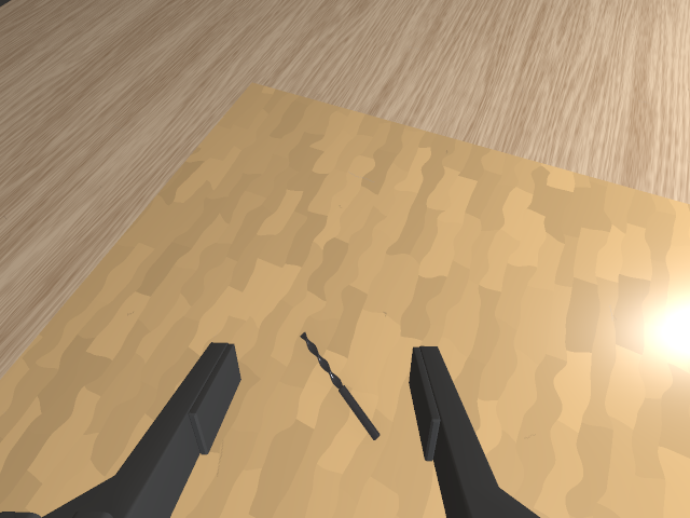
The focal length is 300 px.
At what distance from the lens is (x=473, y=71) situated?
0.275 m

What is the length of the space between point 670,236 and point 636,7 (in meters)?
0.277

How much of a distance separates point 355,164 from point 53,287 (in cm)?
22.7

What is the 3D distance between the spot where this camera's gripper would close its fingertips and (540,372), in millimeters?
134

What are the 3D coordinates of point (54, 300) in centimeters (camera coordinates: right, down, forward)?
(-19.2, 2.7, 19.9)

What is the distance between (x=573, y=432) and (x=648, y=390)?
0.049m

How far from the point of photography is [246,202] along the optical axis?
224 mm

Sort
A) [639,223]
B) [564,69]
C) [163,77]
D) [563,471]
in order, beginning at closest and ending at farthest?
[563,471]
[639,223]
[564,69]
[163,77]

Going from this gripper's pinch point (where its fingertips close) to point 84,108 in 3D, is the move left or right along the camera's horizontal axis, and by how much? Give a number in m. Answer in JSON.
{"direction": "left", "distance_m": 0.233}

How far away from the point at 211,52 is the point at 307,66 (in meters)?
0.104

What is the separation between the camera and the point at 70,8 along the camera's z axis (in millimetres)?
354

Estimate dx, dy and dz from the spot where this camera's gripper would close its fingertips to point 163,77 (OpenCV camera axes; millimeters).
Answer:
(-169, -213, 187)

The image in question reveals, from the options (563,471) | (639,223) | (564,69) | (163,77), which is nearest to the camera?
(563,471)

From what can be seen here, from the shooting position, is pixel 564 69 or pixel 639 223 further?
pixel 564 69

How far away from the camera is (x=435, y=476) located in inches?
5.86

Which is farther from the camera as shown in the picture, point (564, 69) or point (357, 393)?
point (564, 69)

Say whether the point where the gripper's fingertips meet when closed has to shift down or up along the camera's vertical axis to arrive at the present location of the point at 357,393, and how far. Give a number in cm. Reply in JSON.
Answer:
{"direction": "down", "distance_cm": 3.8}

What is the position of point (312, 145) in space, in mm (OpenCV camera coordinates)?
(-27, -93, 245)

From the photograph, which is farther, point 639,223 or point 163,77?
point 163,77

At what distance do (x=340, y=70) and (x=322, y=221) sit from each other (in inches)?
6.58

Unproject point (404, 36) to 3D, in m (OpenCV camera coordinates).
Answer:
(0.060, -0.224, 0.302)

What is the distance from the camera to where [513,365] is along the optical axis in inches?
6.63

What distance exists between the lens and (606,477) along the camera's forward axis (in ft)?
0.478

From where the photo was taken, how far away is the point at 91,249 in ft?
0.701

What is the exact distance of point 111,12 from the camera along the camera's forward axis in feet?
1.135

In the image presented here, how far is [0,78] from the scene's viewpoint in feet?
0.994

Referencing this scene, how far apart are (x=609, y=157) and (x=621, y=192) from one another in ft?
0.111
